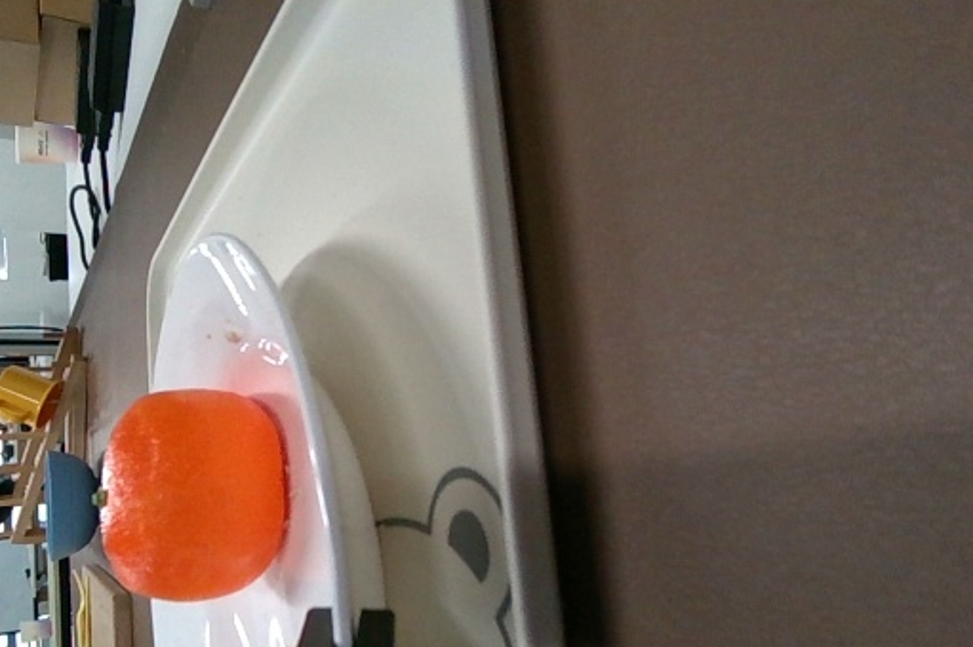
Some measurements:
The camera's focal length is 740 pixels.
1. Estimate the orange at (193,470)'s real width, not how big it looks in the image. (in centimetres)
5.4 centimeters.
